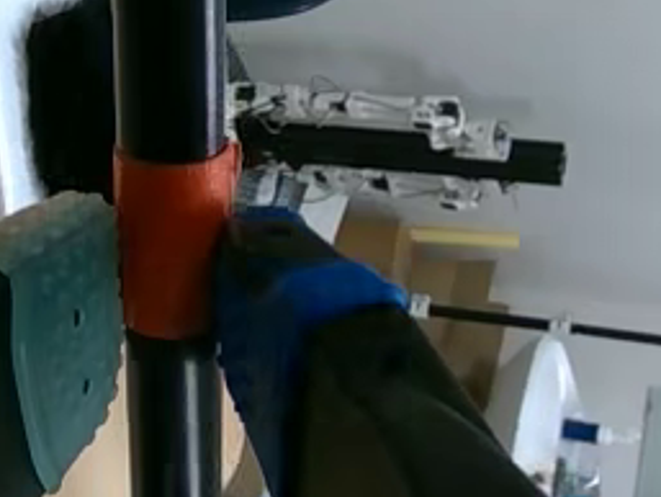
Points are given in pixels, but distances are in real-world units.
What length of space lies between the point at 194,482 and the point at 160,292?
27 mm

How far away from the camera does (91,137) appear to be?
0.354 metres

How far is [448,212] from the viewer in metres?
2.284

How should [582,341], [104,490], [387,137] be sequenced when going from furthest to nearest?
[582,341]
[387,137]
[104,490]

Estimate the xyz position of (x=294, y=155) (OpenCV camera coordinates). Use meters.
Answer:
(-0.075, -0.188, 2.035)

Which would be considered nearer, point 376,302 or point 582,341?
point 376,302

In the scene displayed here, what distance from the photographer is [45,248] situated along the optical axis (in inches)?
3.95

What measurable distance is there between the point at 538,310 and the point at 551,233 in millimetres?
271

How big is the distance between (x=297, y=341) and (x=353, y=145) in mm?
1881

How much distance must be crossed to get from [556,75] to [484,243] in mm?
577

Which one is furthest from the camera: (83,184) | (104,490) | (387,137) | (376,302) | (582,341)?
(582,341)

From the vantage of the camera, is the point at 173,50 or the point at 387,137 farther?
the point at 387,137

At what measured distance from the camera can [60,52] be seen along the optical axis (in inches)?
13.22

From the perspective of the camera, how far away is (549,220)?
2243mm

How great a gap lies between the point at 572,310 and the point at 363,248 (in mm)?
559

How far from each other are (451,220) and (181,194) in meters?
2.221

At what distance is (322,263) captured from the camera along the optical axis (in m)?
0.101

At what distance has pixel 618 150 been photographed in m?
1.951

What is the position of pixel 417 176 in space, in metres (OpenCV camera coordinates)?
(0.172, -0.145, 2.029)

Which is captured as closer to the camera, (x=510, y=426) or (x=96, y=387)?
(x=96, y=387)

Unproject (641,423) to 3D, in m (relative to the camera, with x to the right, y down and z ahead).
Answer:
(0.689, 0.389, 2.303)

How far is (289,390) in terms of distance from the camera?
9.5cm

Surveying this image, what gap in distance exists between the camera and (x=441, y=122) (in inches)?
73.27
